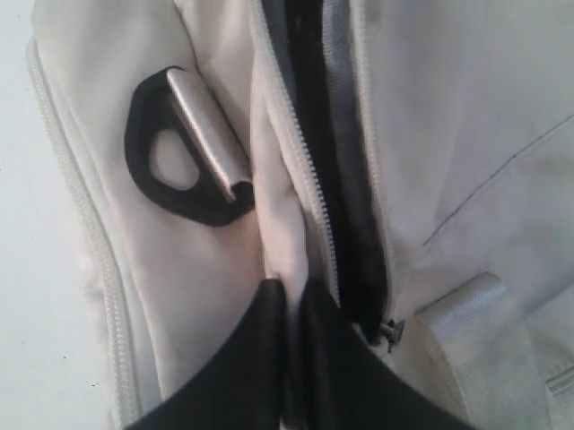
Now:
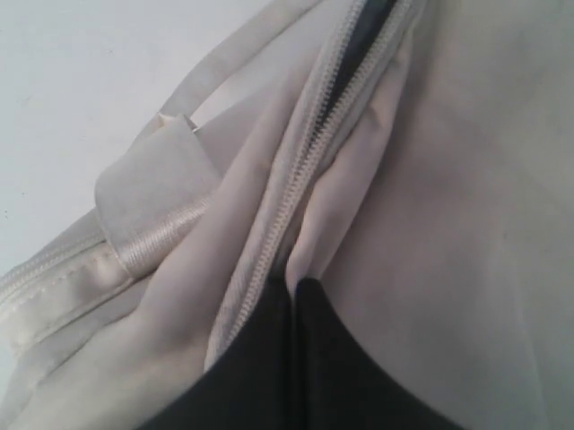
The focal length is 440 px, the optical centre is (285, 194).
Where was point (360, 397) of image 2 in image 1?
on the gripper
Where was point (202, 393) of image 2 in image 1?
on the gripper
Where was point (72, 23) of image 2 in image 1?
out of view
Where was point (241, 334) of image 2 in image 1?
on the gripper
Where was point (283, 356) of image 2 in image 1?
on the gripper
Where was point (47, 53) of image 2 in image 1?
out of view
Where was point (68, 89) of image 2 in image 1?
out of view
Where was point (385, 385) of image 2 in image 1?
on the gripper
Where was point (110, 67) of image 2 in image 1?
out of view
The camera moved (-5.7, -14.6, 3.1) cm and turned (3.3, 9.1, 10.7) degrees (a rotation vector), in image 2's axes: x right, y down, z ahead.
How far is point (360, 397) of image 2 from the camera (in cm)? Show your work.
Match in image 1: it moves with the camera, so can't triangulate
Estimated depth ~ 6.7 cm
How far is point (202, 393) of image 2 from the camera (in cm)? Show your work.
Match in image 1: it moves with the camera, so can't triangulate
Estimated depth ~ 6.9 cm
